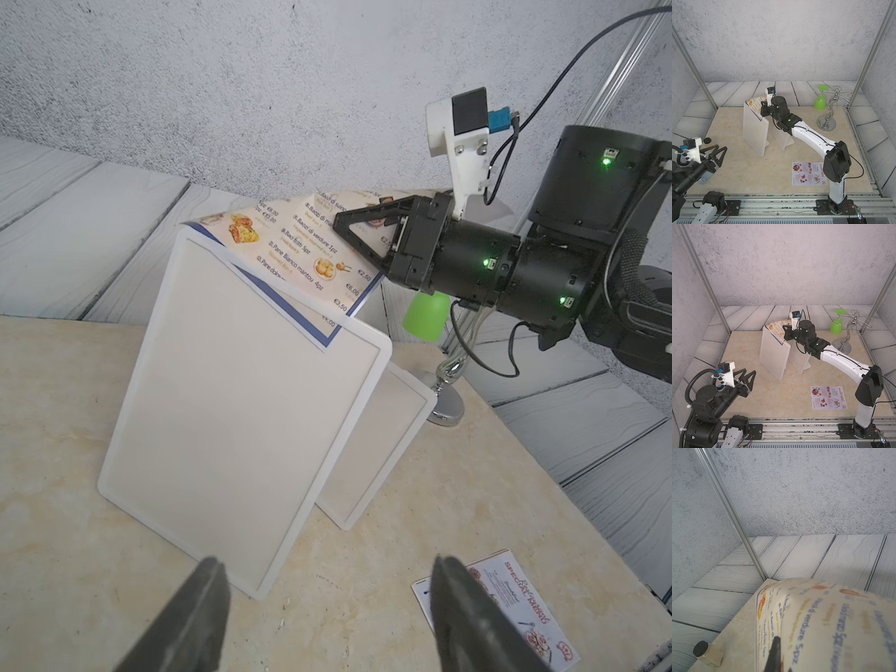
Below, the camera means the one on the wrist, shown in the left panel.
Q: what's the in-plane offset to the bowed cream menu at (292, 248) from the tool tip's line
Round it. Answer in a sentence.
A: Aligning the claw with the bowed cream menu at (292, 248) in the end effector's frame takes 1 inch to the left and 1 inch up.
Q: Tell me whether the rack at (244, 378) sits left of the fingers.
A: Yep
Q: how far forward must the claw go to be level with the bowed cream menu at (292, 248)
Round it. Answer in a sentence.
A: The bowed cream menu at (292, 248) lies ahead of the gripper tips, along the gripper axis, by 11 inches.
